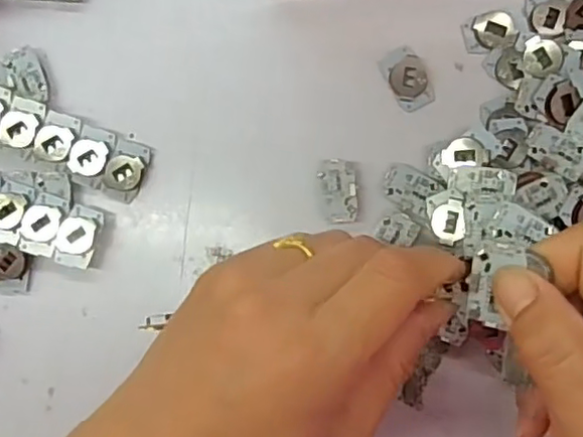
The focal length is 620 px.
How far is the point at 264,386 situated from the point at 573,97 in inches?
7.50

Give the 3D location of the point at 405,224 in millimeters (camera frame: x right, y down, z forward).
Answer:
(54, 2, 287)

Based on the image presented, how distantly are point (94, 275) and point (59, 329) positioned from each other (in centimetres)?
3.2

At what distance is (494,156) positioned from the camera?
0.27m

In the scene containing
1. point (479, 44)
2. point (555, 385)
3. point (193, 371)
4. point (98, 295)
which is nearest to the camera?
point (555, 385)

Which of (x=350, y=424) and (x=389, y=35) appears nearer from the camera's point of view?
(x=350, y=424)

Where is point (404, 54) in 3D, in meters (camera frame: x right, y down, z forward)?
(0.055, -0.079, 0.292)

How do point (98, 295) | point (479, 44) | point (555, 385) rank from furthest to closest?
point (98, 295) > point (479, 44) > point (555, 385)

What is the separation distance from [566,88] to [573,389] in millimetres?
147

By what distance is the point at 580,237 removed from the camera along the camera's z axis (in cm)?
19.8

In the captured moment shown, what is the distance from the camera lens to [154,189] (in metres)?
0.32

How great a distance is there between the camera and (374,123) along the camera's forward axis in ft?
0.97

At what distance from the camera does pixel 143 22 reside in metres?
0.32

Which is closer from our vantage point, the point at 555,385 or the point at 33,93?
the point at 555,385

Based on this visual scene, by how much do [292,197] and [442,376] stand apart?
0.11 m

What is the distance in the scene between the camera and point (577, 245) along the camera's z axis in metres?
0.20

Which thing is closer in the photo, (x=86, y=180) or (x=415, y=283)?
(x=415, y=283)

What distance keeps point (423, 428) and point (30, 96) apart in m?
0.25

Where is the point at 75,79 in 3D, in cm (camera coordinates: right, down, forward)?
(-10.9, -7.2, 32.3)

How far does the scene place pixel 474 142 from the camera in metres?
0.28

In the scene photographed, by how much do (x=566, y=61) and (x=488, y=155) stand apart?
0.06 meters

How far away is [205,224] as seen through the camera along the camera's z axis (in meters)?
0.31

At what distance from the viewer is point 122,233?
1.041 feet
